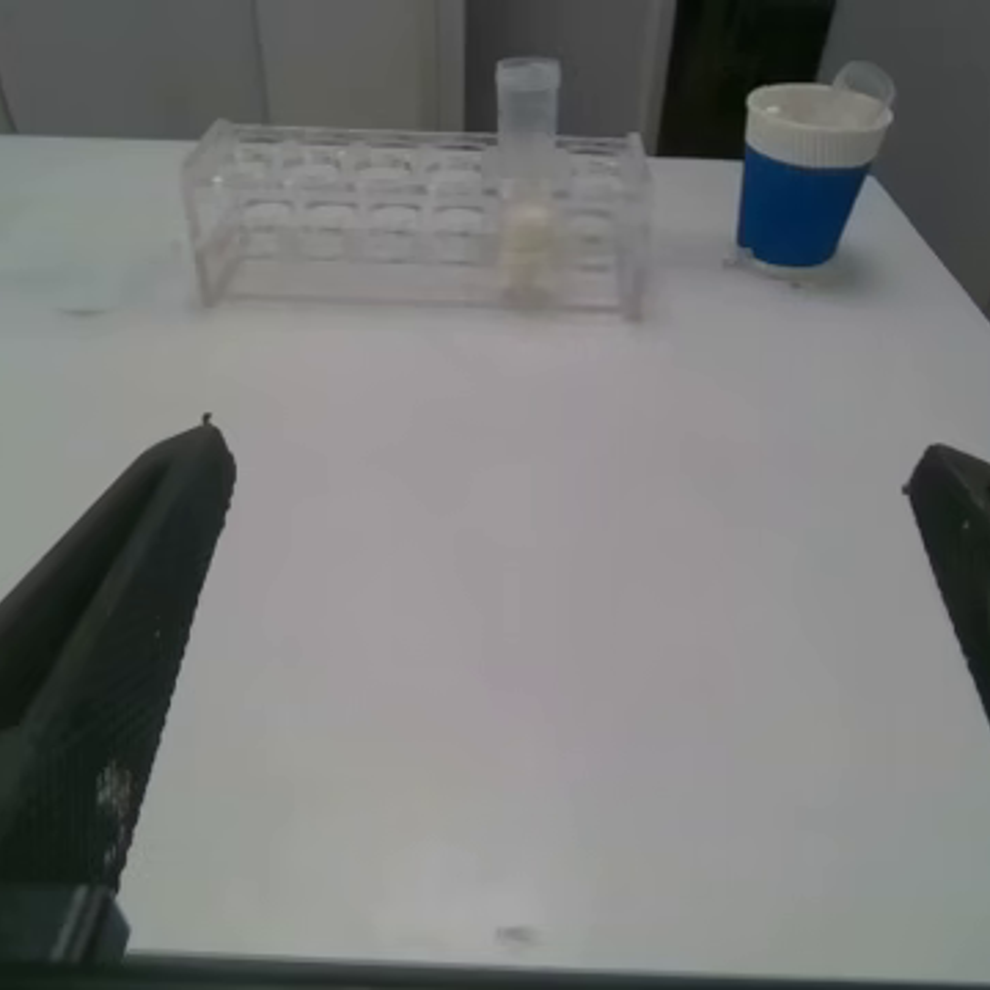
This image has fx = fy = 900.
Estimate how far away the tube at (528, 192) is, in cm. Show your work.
True size ≈ 12.3 cm
Edges: (528, 59), (528, 306)
Apparent size = 306 - 59 = 247 px
Depth = focal length × true size / apparent size = 900 × 12.3 / 247 = 44.8 cm
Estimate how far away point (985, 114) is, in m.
1.442
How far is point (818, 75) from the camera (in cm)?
147.2
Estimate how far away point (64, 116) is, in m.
1.366
